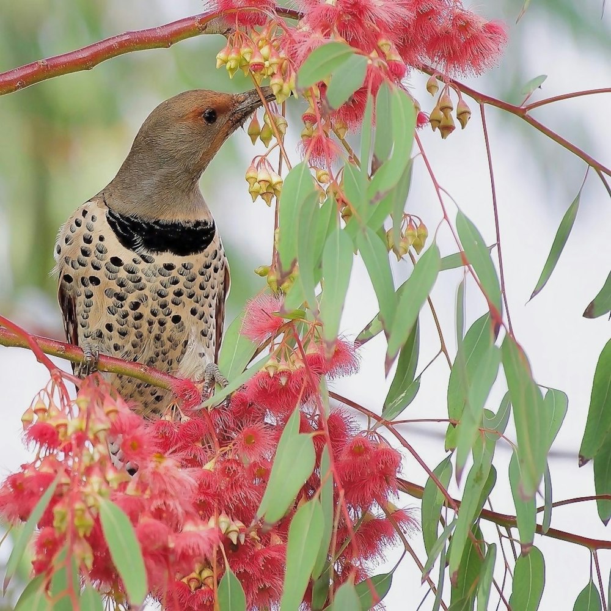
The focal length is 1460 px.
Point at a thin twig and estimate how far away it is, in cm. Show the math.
Location: (496, 215)
Opposite edges: (481, 104), (511, 335)
Size in the image = √((511 - 481)² + (335 - 104)²) = 233 px
Real size ≈ 12.7 cm
Depth = focal length × real size / size in the image = 1460 × 12.7 / 233 = 79.6 cm
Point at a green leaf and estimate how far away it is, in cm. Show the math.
Location: (526, 416)
Opposite edges: (511, 336), (534, 494)
Size in the image = √((534 - 511)² + (494 - 336)²) = 160 px
Real size ≈ 8.0 cm
Depth = focal length × real size / size in the image = 1460 × 8.0 / 160 = 73.0 cm
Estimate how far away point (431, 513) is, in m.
0.85
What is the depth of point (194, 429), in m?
0.83
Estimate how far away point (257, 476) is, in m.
0.80
